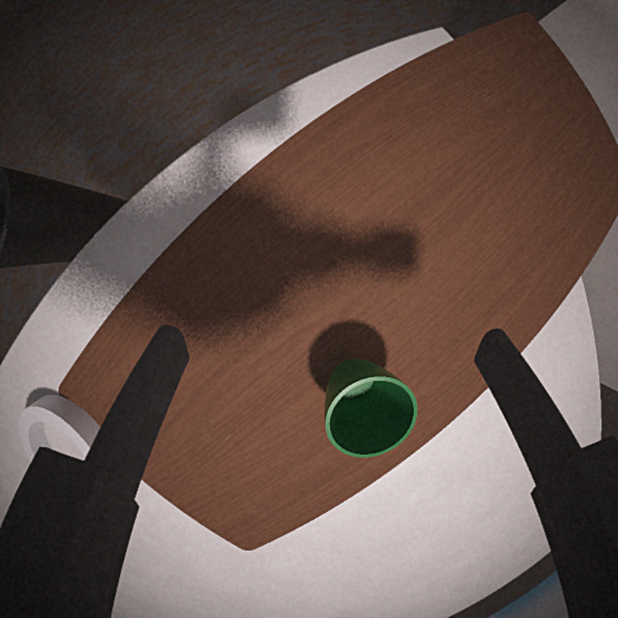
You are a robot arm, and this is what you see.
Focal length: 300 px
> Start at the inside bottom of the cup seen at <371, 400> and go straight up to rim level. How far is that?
approx. 0.051 m
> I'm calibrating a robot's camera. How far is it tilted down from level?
approx. 79°
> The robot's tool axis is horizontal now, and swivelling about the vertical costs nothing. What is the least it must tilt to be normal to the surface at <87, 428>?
approx. 0°
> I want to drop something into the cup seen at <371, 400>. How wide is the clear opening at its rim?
approx. 0.045 m
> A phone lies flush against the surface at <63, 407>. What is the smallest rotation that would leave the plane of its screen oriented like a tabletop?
approx. 90°
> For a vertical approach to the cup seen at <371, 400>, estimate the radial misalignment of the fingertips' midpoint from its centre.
approx. 0.058 m
